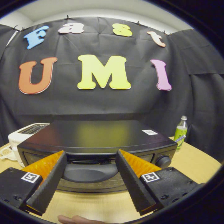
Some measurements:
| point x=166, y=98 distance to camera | 70.7 centimetres |
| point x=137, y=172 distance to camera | 8.4 centimetres |
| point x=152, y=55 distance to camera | 69.5 centimetres |
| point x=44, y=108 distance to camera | 50.5 centimetres |
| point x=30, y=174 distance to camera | 4.9 centimetres |
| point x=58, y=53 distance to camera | 53.5 centimetres |
